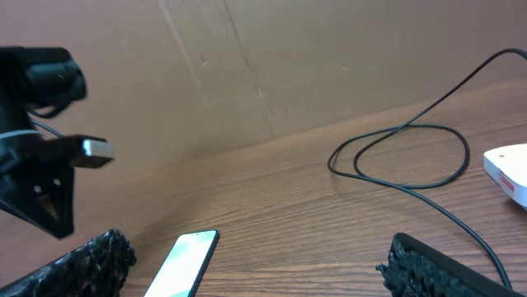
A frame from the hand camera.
In the camera image, the phone seen at 179,275 is present on which side of the white adapter seen at 504,159: left or right?
=> Left.
If I nudge the phone seen at 179,275 closer to the white adapter seen at 504,159, which way does it travel in the photo, right or left?
=> Right.
If the picture were flipped upside down, would the white adapter seen at 504,159 be below the phone seen at 179,275?
=> Yes.
To drag a selection box from the center of the phone seen at 179,275 to the center of the white adapter seen at 504,159 in top-origin pixel coordinates, would the y displacement be positive or negative?
=> Negative.
